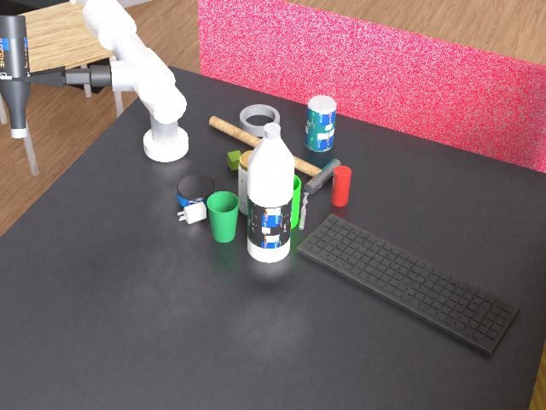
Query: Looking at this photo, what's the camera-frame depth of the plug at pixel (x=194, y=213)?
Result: 1.65 m
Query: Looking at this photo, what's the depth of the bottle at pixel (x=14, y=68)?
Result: 1.49 m
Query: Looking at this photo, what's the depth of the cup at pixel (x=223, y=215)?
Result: 1.56 m
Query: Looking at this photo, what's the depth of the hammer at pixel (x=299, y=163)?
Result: 1.78 m
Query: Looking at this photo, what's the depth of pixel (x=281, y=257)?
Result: 1.60 m
